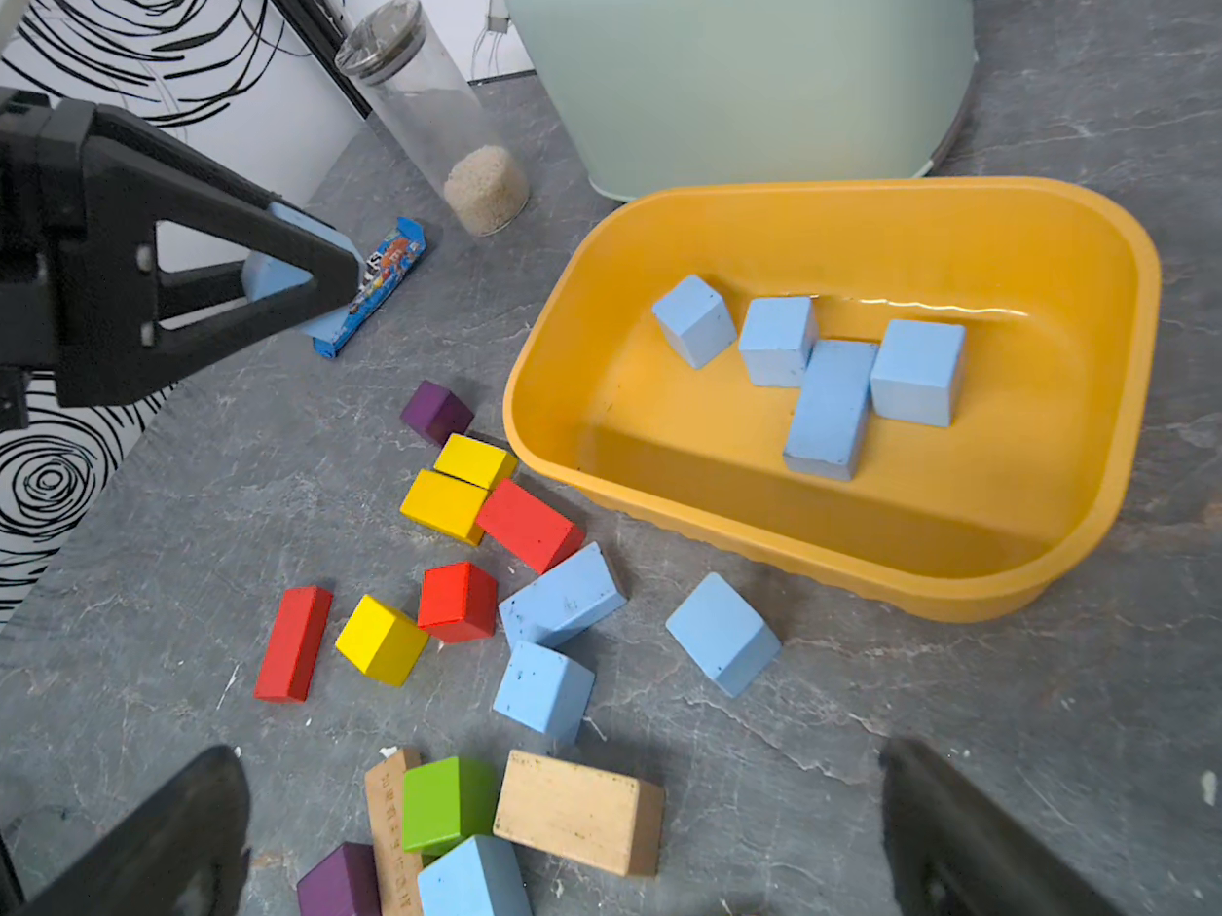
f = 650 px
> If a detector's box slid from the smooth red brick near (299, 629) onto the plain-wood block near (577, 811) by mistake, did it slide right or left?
right
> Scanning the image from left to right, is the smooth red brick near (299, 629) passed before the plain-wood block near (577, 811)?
yes
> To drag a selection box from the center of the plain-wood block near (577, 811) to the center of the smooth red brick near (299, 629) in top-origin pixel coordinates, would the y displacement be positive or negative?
negative
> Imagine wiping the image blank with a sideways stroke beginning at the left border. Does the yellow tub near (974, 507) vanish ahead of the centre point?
no
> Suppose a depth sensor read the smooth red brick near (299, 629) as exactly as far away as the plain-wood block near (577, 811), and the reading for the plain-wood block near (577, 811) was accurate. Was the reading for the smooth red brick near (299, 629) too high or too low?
too low
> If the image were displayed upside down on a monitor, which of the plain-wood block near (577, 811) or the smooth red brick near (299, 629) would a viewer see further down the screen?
the smooth red brick
